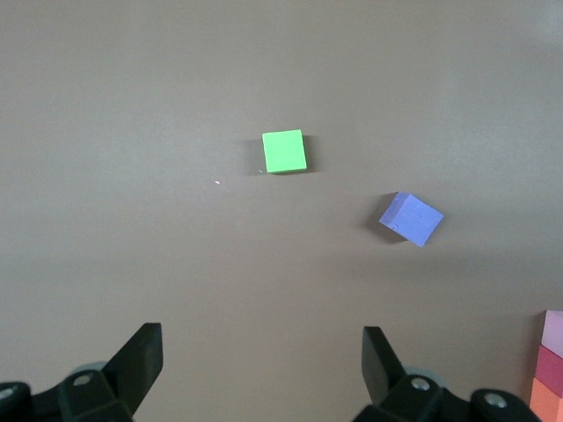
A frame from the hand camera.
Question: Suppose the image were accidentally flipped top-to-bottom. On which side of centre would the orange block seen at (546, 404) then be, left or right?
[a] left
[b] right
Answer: b

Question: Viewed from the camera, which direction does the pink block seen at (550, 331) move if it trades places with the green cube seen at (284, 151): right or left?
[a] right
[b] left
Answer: b

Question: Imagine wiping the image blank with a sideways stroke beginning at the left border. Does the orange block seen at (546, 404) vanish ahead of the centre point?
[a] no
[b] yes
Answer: a

